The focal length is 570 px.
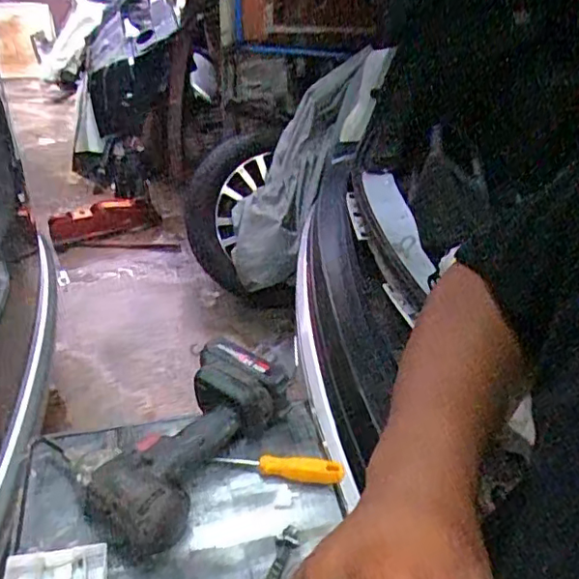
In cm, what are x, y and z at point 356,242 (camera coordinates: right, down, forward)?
(17.1, -12.1, 146.1)

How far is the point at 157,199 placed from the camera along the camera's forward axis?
245.6 cm

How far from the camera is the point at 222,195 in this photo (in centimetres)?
201.3

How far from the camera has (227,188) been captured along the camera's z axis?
200.2 centimetres

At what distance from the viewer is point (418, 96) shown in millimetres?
1786

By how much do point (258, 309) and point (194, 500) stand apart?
4.505ft

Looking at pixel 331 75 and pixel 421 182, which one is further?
pixel 331 75

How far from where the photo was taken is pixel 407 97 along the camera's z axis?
1.794m

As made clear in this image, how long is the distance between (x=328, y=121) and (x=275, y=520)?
5.758 feet

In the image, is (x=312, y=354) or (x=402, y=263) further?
(x=312, y=354)

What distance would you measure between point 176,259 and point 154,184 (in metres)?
0.394

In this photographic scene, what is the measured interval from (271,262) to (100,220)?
31.68 inches

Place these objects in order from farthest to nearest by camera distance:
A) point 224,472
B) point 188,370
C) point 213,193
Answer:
point 213,193 → point 188,370 → point 224,472

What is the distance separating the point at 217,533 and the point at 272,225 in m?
1.414

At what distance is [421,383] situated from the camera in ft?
1.298

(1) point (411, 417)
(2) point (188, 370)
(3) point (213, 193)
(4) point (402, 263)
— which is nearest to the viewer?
(1) point (411, 417)

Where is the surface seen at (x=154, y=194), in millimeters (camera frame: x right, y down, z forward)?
(-584, -409, 2462)

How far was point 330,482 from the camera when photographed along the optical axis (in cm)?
59.8

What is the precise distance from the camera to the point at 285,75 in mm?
2425

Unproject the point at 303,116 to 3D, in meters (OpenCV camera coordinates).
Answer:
(0.054, -0.643, 2.123)

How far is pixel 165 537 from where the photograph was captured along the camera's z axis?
1.811 feet

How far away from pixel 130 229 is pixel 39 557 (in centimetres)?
194.5
